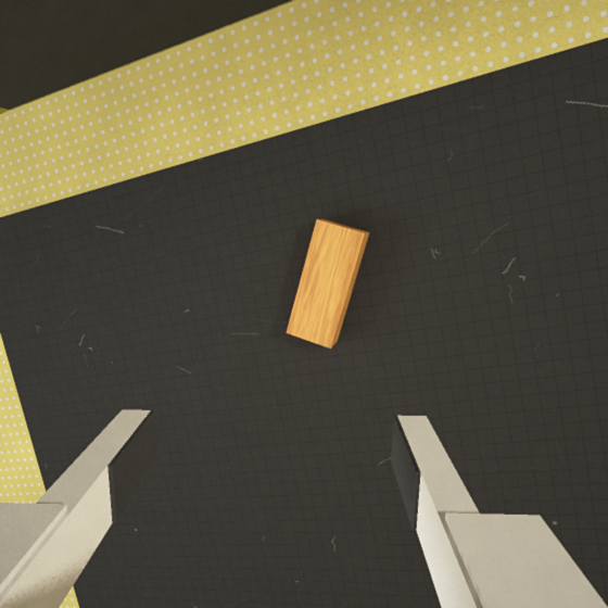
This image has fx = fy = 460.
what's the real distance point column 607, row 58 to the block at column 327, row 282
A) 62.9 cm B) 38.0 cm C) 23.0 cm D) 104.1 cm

C

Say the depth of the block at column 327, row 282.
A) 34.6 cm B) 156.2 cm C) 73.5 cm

A

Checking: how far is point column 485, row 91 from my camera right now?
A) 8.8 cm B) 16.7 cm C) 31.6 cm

C

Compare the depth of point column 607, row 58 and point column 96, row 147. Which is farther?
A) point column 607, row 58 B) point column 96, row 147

B

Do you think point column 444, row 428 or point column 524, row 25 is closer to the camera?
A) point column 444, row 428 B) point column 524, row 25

B

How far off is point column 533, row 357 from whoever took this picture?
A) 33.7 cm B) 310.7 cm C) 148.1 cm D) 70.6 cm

A

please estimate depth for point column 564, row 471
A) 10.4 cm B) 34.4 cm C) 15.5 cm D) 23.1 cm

B

